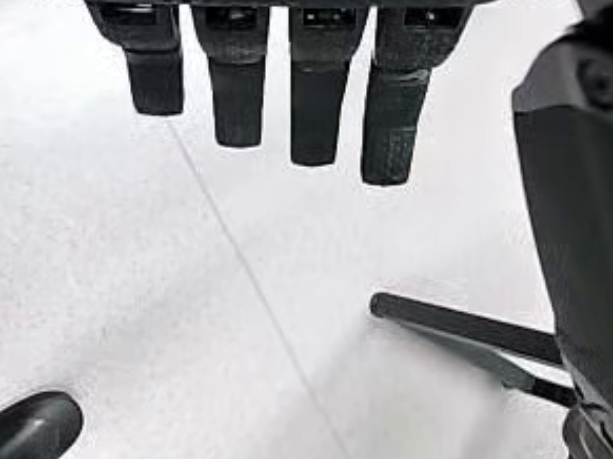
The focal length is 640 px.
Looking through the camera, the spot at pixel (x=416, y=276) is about 814 millimeters away.
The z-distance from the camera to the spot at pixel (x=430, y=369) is 836 millimeters.
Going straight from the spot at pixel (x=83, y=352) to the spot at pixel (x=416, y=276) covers 414 millimeters.
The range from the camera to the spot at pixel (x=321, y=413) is 746 millimeters.
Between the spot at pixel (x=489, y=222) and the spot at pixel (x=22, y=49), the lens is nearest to the spot at pixel (x=22, y=49).
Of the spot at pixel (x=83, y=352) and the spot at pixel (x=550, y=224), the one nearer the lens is the spot at pixel (x=550, y=224).
